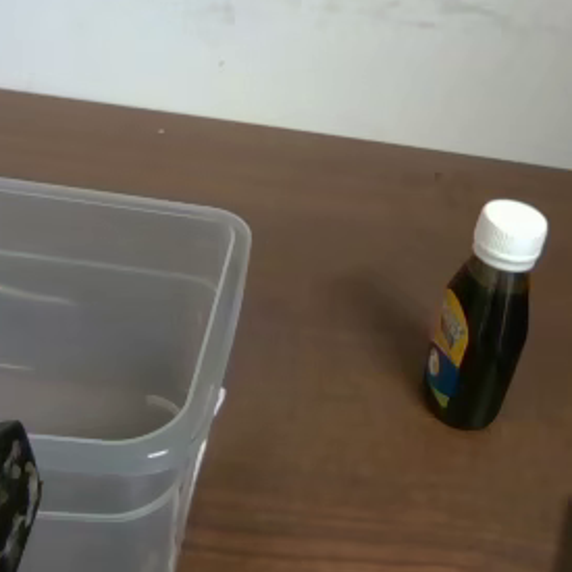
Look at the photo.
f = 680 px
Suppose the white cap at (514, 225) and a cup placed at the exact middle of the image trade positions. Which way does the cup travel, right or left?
right
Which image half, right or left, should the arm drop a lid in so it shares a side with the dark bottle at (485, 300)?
right
